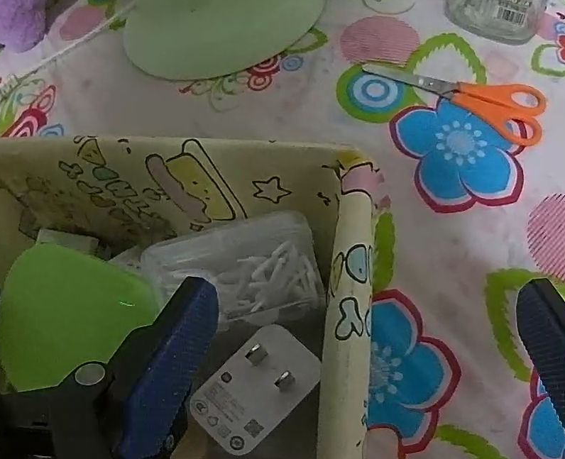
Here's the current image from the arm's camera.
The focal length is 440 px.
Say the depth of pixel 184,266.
14.3 cm.

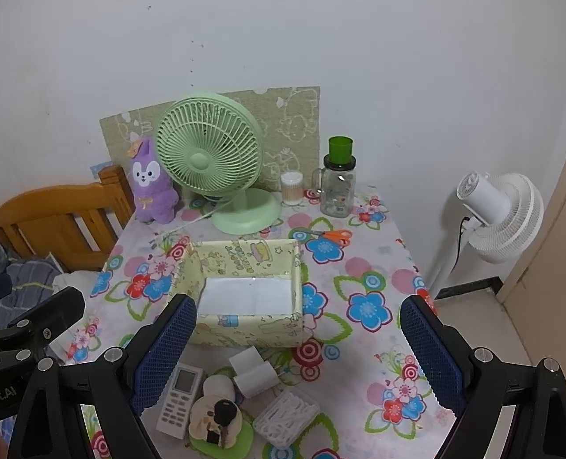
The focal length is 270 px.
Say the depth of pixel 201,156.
44.9 cm.

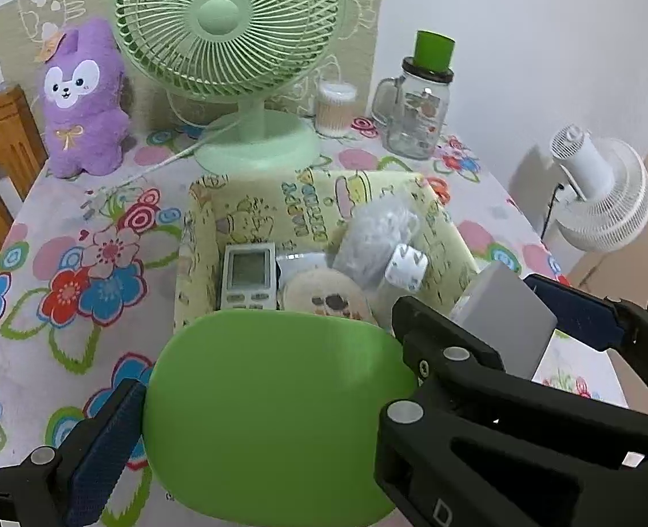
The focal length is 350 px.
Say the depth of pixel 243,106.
40.9 cm.

